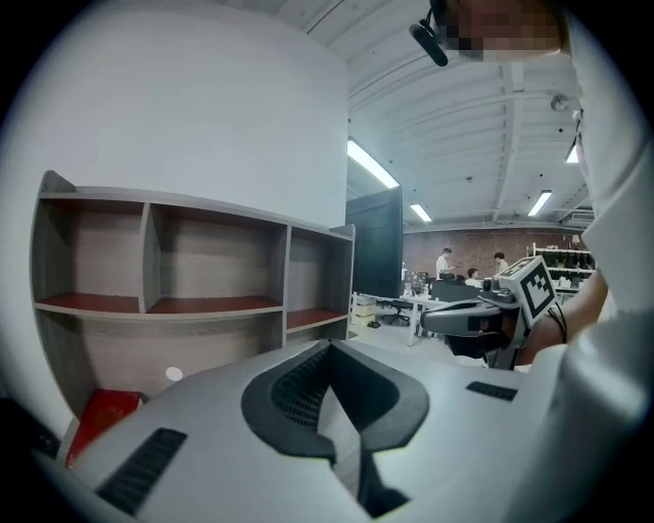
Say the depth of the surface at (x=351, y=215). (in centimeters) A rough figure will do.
around 115 cm
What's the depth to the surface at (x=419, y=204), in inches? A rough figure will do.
around 113 in
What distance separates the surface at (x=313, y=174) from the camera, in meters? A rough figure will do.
around 0.57 m
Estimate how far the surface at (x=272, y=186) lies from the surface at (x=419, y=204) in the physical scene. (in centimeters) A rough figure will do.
around 339 cm
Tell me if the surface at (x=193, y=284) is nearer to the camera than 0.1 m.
no
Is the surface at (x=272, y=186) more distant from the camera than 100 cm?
no
